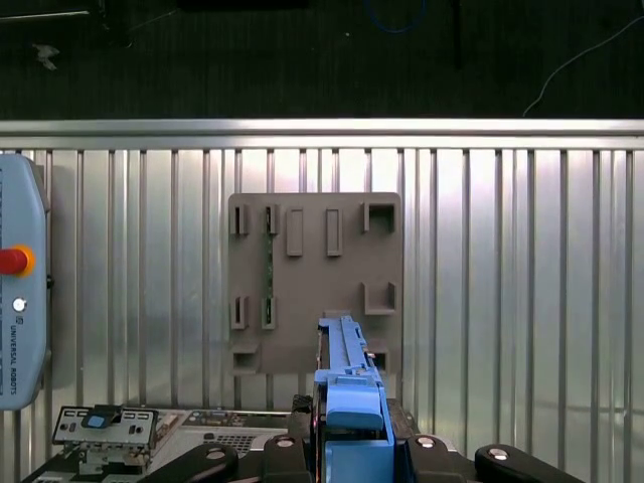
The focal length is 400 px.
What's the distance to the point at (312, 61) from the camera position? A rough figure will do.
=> 1.32 metres.
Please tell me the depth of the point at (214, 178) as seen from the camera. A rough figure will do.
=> I'd say 0.49 metres.
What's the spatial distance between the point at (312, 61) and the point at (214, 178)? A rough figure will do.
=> Estimated: 0.99 metres.
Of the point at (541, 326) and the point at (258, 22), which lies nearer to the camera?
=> The point at (541, 326) is the nearer one.
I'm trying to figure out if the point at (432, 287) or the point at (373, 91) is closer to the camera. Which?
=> The nearer one is the point at (432, 287).
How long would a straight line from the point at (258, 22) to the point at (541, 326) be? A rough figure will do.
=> 1.28 metres
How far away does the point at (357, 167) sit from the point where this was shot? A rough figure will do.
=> Close to 0.49 metres.
